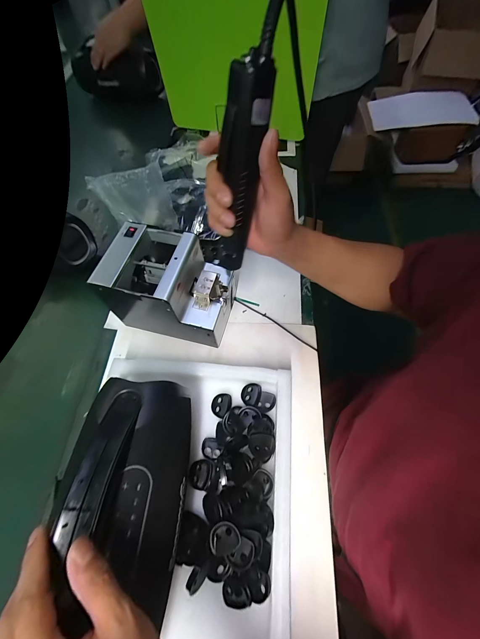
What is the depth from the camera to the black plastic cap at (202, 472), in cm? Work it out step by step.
Edges: (203, 458), (203, 490)
Real size across the view ~ 4.4 cm
Size in the image = 490 - 458 = 32 px
Focal length ~ 250 px
Distance from the camera = focal length * real size / size in the image = 250 * 4.4 / 32 = 34.4 cm
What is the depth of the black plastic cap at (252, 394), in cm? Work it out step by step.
Edges: (252, 382), (252, 406)
Real size across the view ~ 3.7 cm
Size in the image = 406 - 382 = 24 px
Distance from the camera = focal length * real size / size in the image = 250 * 3.7 / 24 = 38.5 cm
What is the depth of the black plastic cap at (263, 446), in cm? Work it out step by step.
Edges: (262, 432), (262, 463)
Real size across the view ~ 4.2 cm
Size in the image = 463 - 432 = 31 px
Distance from the camera = focal length * real size / size in the image = 250 * 4.2 / 31 = 33.9 cm
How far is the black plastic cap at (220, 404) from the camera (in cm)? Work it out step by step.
Edges: (221, 393), (221, 419)
Real size across the view ~ 3.9 cm
Size in the image = 419 - 393 = 26 px
Distance from the camera = focal length * real size / size in the image = 250 * 3.9 / 26 = 37.5 cm
